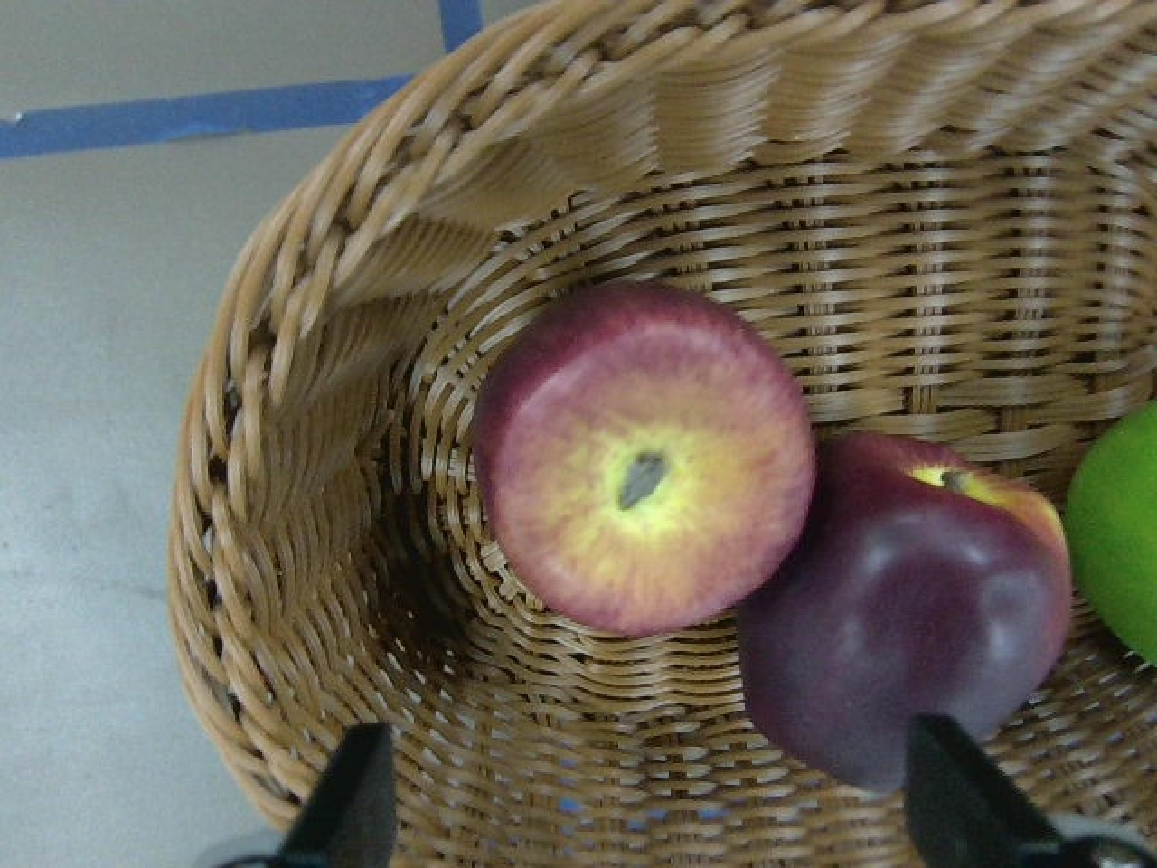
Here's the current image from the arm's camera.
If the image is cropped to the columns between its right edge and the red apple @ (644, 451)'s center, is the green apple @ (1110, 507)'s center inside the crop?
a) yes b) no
a
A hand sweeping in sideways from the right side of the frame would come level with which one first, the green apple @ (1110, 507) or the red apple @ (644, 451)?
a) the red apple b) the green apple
b
